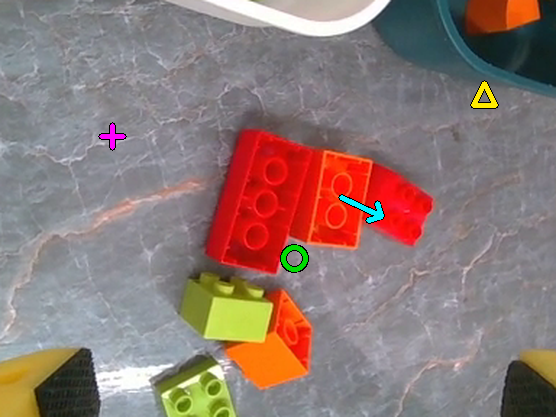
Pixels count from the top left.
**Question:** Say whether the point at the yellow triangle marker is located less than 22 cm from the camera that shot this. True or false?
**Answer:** false

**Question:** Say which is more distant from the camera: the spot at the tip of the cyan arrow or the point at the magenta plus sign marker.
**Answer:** Of the spot at the tip of the cyan arrow and the point at the magenta plus sign marker, the camera is farther from the spot at the tip of the cyan arrow.

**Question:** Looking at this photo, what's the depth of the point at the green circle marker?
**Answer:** The depth of the point at the green circle marker is 31.1 cm.

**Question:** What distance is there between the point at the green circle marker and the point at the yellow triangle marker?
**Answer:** The Euclidean distance from the point at the green circle marker to the point at the yellow triangle marker measures 17.2 cm.

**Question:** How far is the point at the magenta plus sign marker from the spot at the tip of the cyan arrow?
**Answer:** The straight-line distance between the point at the magenta plus sign marker and the spot at the tip of the cyan arrow is 14.9 cm.

